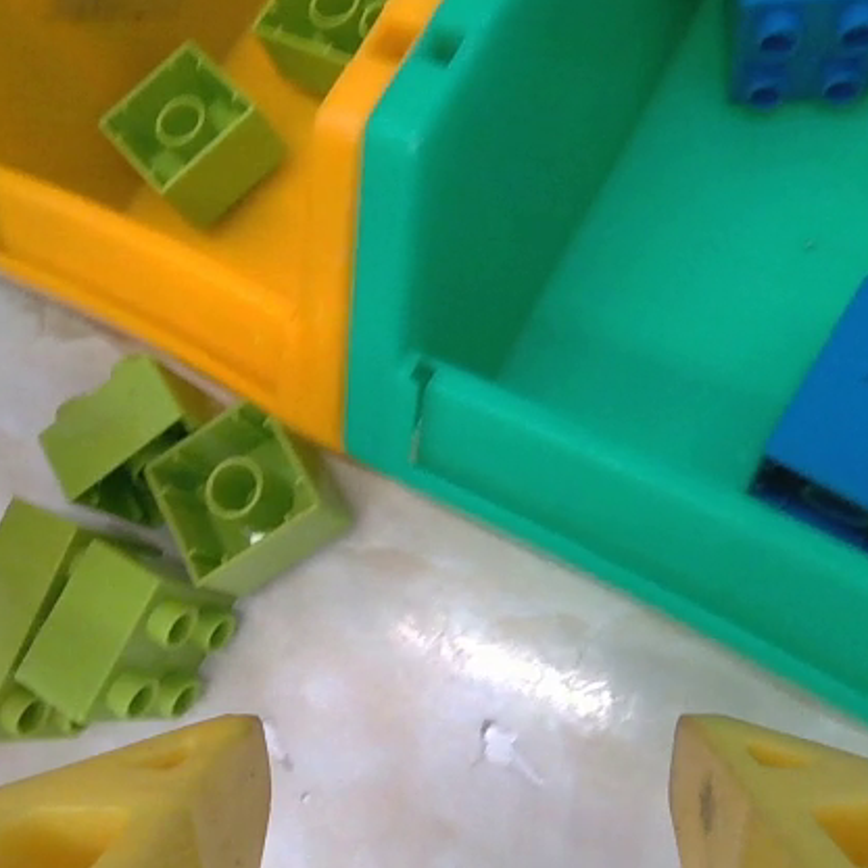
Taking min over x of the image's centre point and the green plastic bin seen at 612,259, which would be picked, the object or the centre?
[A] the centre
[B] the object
A
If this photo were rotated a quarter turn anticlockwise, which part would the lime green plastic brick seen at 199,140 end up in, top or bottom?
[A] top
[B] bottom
B
